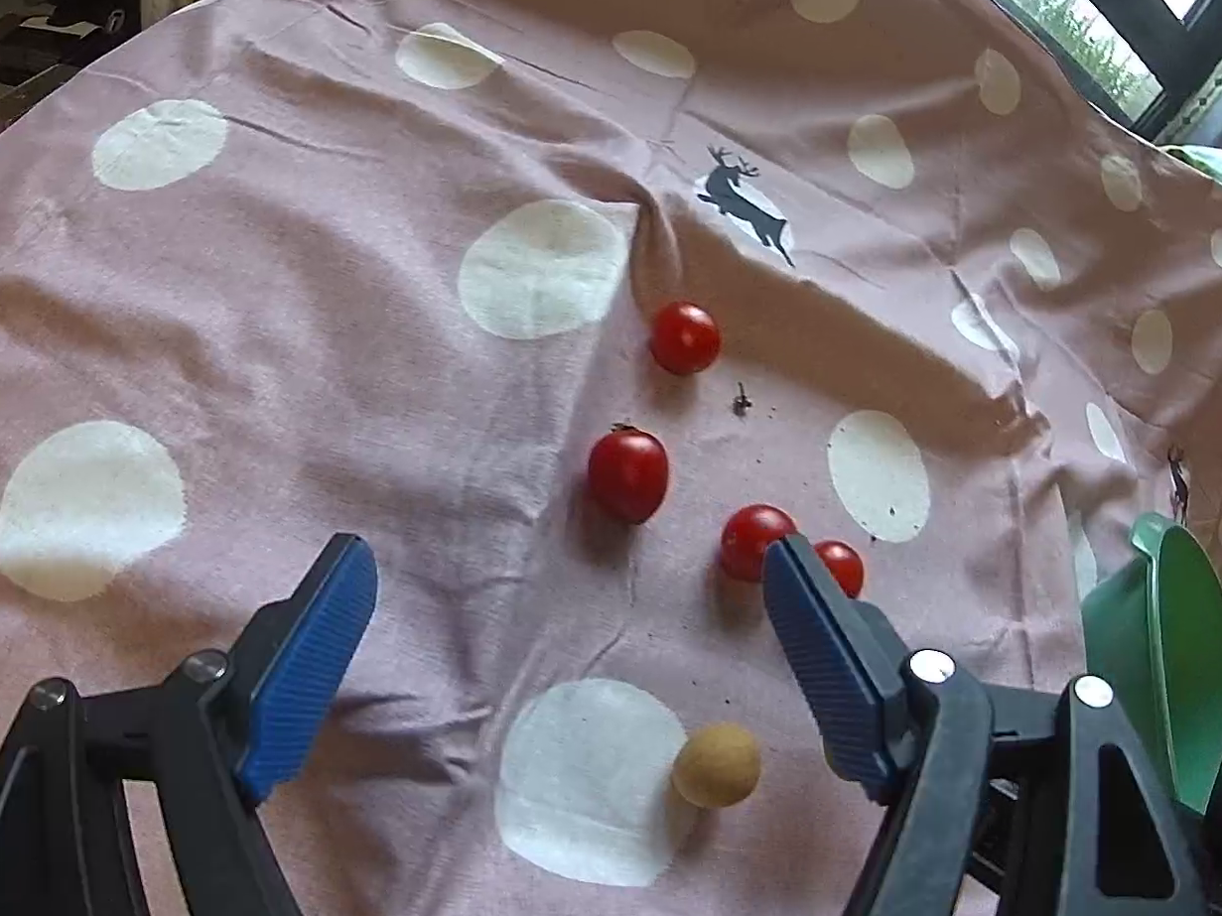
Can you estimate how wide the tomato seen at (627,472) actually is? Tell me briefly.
Width-wise, the tomato seen at (627,472) comes in at 2.9 centimeters.
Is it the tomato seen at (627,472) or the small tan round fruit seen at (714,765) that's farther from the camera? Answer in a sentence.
Between the tomato seen at (627,472) and the small tan round fruit seen at (714,765), the more distant from the lens is the tomato.
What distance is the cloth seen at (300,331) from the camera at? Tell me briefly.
The depth of the cloth seen at (300,331) is 20.2 centimeters.
